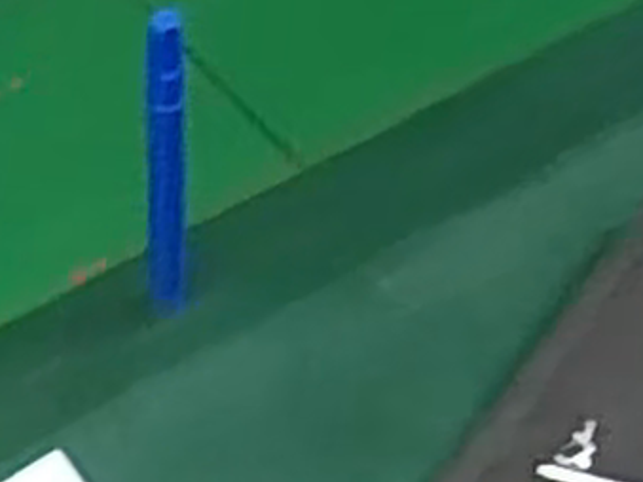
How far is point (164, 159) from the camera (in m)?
0.368
